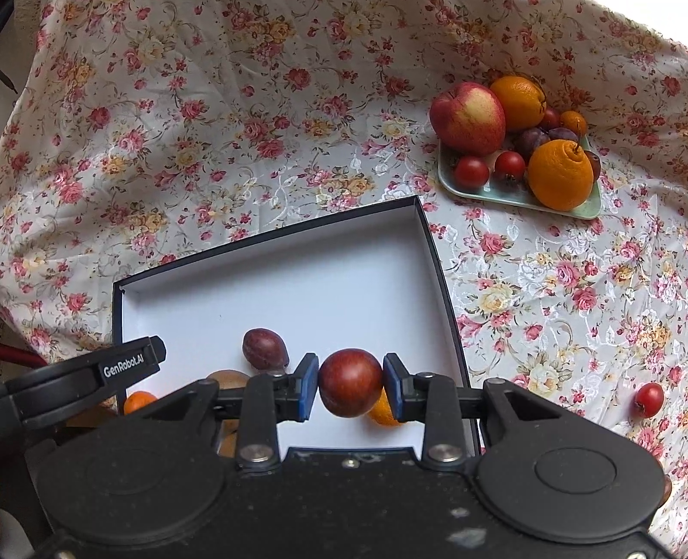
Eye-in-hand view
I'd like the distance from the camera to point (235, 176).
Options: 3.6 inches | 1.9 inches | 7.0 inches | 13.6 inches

13.6 inches

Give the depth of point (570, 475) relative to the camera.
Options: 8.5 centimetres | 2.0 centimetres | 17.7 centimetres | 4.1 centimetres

4.1 centimetres

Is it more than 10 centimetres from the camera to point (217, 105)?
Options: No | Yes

Yes

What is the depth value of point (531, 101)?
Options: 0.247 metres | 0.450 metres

0.247 metres

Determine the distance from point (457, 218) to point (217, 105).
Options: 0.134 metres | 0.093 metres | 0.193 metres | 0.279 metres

0.279 metres

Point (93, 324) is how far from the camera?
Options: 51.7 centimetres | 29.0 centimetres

29.0 centimetres

